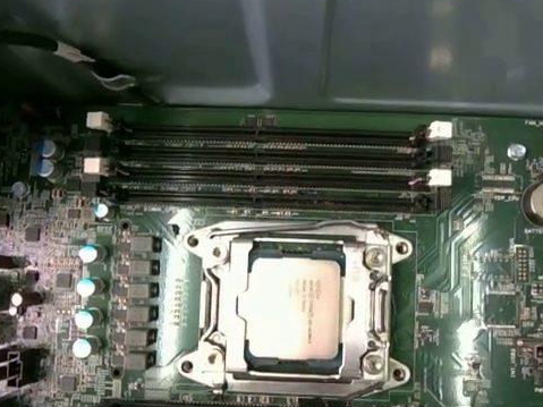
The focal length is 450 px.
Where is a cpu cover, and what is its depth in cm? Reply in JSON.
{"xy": [372, 305], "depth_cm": 19.5}
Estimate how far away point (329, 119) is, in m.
0.206
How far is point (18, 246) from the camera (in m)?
0.204
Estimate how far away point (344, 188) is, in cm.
20.4
